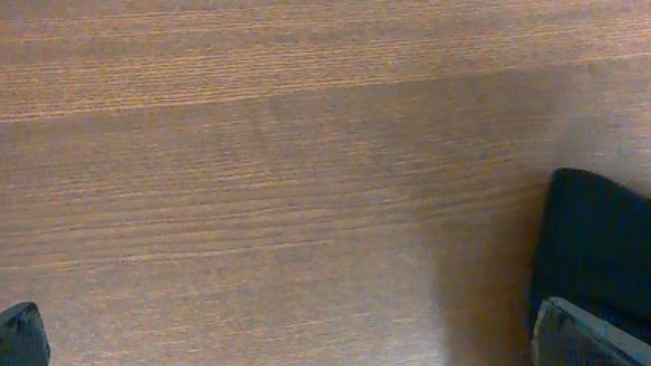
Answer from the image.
[request] Distance of point x=242, y=323 from camera < 76 cm?
[reply] yes
[request] i need the depth for point x=399, y=196
[reply] around 36.1 cm
[request] Depth check: is point x=31, y=104 in front of point x=633, y=45 from the camera's point of view?
[reply] yes
[request] Is point x=577, y=346 further back in the scene than point x=471, y=269?
[reply] no
[request] Taking 16 cm as the threshold, is point x=223, y=39 beyond it from the camera?
[reply] yes
